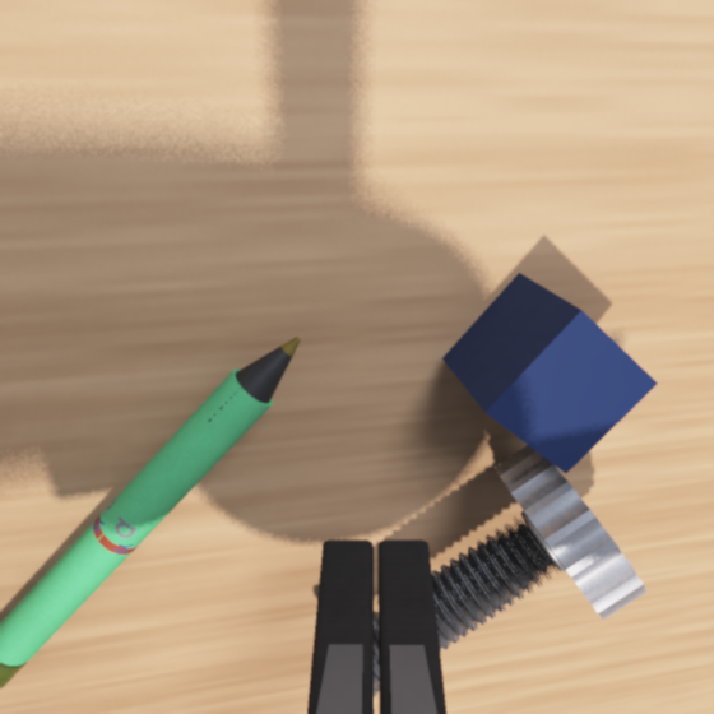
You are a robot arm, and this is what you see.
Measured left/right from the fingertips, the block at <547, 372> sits 3.1 cm to the right.
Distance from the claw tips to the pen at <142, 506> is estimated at 4.9 cm.
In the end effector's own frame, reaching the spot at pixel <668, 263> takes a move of 6.6 cm to the right, 4.7 cm up and 4.5 cm forward.
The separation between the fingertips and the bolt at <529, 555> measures 3.4 cm.
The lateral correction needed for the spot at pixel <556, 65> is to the right.
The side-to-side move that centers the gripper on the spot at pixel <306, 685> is 1.9 cm to the left.
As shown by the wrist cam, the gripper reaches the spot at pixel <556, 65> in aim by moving up.
